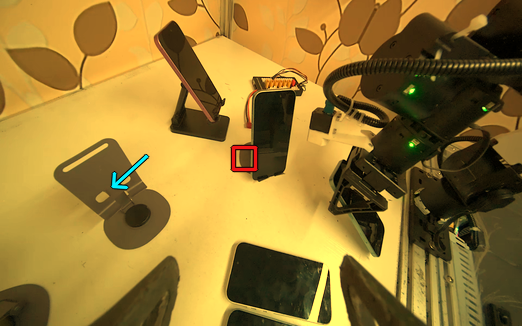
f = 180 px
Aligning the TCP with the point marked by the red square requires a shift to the left.
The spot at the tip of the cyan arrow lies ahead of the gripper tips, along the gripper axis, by 12.9 centimetres.
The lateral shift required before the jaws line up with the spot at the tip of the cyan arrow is 17.9 centimetres to the left.
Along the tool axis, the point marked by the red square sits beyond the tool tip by 27.9 centimetres.
